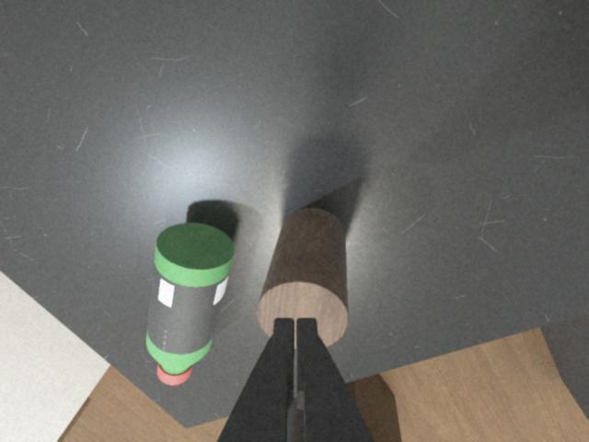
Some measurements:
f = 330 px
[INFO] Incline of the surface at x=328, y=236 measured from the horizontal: 90°
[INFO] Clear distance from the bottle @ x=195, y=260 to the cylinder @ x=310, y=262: 30 millimetres
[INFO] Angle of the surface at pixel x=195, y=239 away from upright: 0°
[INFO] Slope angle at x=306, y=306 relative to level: 0°
